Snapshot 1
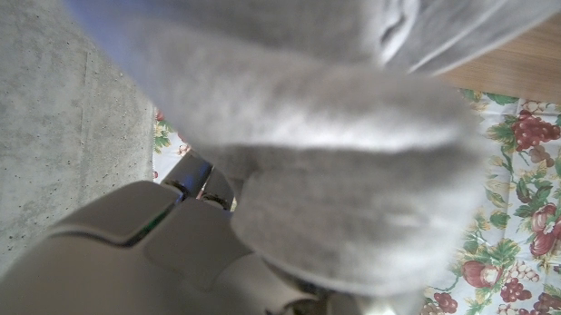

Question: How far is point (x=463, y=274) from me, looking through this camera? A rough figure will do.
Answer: ~48 centimeters

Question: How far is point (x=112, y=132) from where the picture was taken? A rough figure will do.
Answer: ~41 centimeters

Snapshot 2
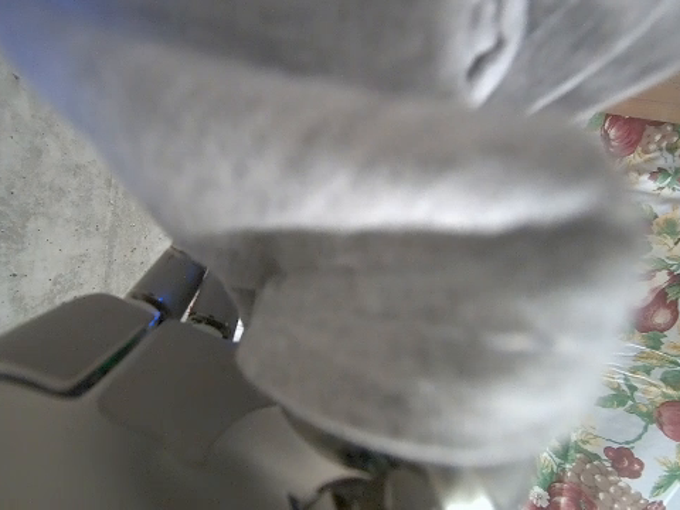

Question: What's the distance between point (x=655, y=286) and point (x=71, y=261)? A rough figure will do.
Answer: ~82 centimeters

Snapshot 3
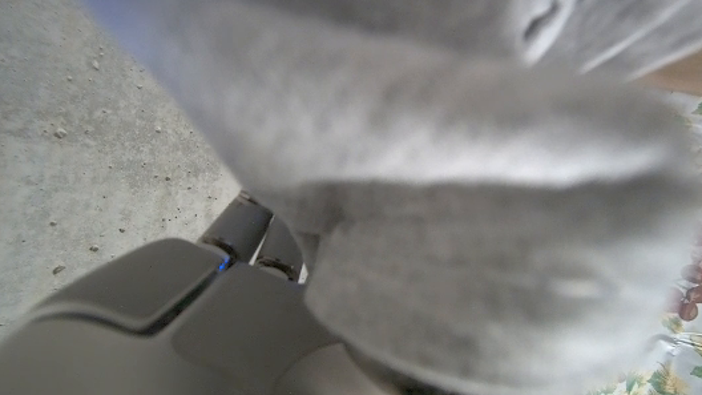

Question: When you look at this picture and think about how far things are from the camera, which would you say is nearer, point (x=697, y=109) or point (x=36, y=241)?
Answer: point (x=36, y=241)

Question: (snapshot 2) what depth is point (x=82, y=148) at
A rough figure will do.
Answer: ~34 centimeters

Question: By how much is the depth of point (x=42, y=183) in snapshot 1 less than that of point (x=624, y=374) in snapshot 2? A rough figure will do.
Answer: 24 centimeters

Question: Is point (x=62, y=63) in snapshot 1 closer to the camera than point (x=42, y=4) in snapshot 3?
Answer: no

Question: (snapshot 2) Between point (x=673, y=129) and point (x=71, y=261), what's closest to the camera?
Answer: point (x=71, y=261)

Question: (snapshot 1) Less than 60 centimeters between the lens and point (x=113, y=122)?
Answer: yes

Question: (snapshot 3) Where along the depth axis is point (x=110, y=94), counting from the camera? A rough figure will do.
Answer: ~28 centimeters

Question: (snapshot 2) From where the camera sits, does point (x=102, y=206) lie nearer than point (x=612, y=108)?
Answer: yes

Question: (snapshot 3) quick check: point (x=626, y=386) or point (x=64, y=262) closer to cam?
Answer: point (x=64, y=262)

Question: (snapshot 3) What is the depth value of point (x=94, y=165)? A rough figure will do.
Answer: ~29 centimeters

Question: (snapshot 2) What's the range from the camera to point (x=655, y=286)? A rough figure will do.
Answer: ~53 centimeters

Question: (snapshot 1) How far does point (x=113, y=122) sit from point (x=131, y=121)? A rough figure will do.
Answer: ~5 centimeters

